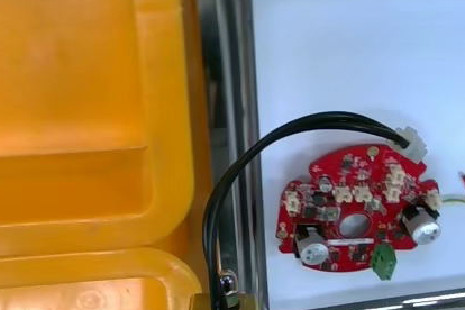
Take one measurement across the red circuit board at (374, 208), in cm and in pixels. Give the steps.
Real span: about 8.8 cm
Endpoints: (280, 208), (437, 208)
Span in pixels = 437 - 280 = 157 px
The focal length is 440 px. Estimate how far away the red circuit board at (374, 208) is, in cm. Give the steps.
Depth = focal length * real span / span in pixels = 440 * 8.8 / 157 = 24.7 cm
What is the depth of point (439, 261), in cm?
28.0
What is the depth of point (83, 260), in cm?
18.1
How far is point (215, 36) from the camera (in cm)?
19.7
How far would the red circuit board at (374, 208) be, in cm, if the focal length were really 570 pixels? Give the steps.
Depth = focal length * real span / span in pixels = 570 * 8.8 / 157 = 31.9 cm
